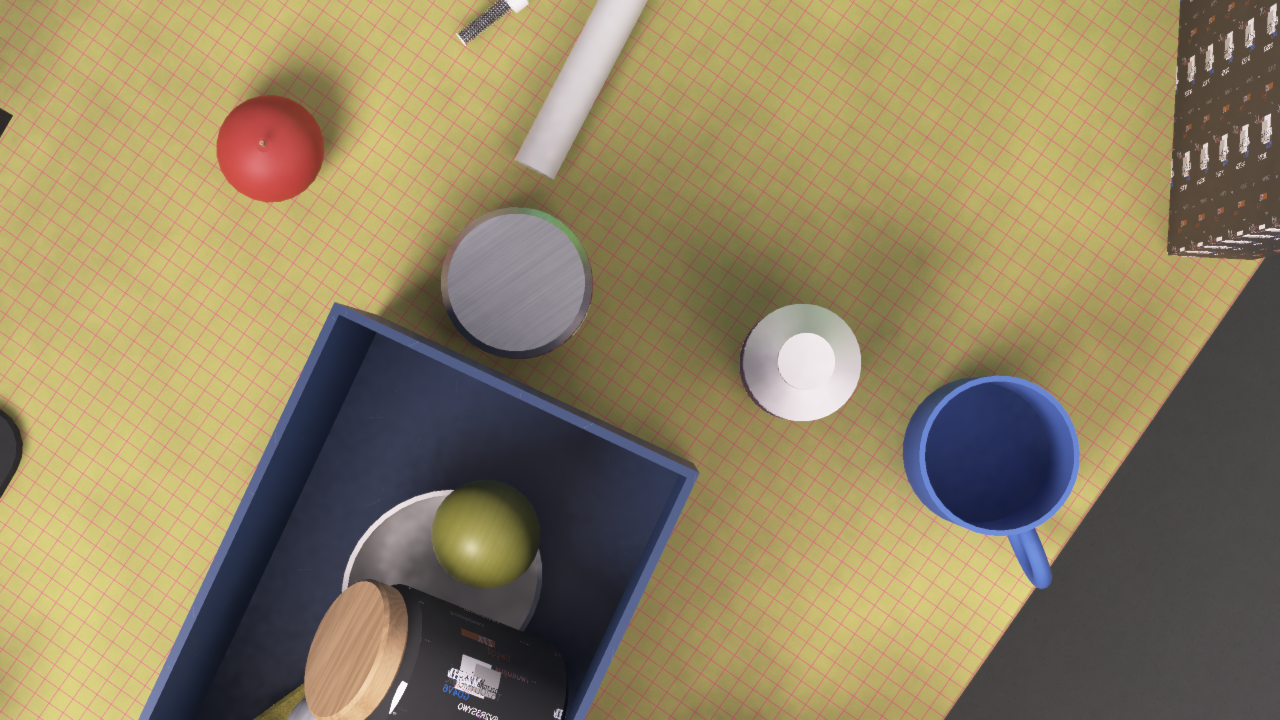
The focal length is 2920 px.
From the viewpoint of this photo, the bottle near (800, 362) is 1.53 m away.
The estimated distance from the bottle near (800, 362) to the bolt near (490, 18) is 0.29 m.
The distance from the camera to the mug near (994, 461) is 1.66 m.
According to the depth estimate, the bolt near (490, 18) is 1.66 m from the camera.
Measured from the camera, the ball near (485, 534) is 1.54 m away.
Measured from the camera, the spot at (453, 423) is 1.67 m away.
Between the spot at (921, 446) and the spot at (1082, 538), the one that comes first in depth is the spot at (921, 446).
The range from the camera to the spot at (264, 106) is 1.63 m.
